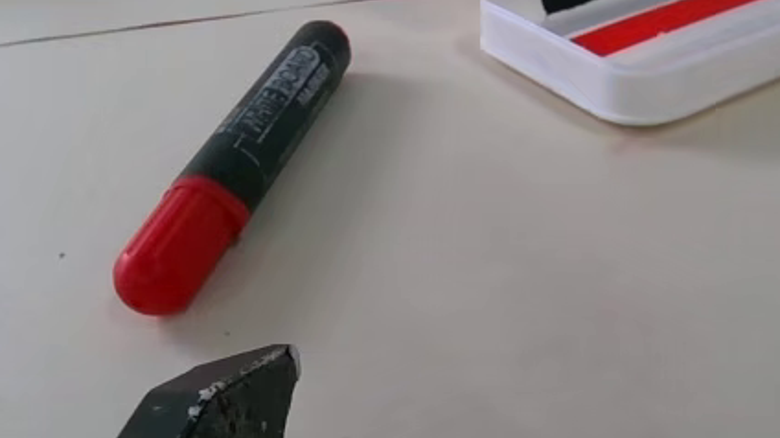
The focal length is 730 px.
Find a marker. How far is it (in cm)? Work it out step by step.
Location: (208, 205)
Endpoints: (205, 145), (266, 190)
Apparent span = √((266 − 205)² + (190 − 145)²) = 76 px
Real span ≈ 1.8 cm
Distance from the camera = focal length × real span / apparent span = 730 × 1.8 / 76 = 17.3 cm
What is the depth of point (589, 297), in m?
0.160
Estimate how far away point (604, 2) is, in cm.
25.7
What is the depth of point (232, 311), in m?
0.164
